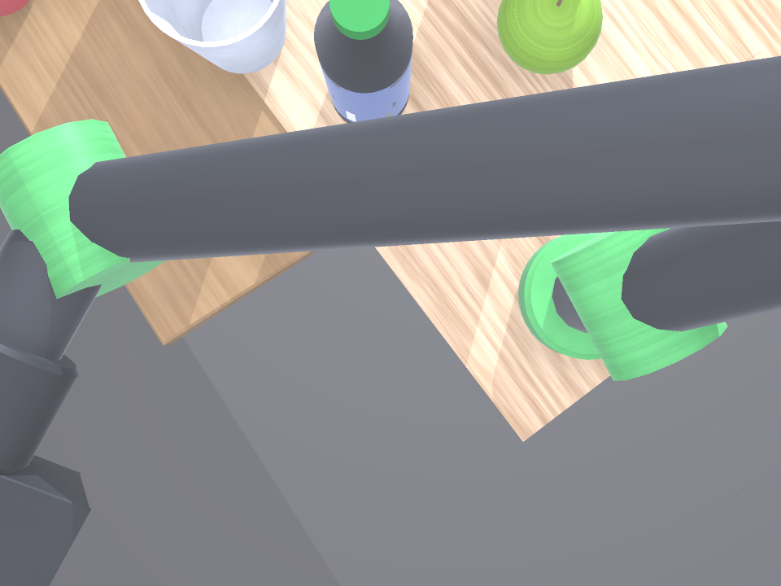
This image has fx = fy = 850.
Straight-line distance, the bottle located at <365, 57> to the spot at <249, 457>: one hundred twelve centimetres.
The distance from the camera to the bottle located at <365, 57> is forty-six centimetres.
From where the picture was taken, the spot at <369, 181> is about thirty-two centimetres away.
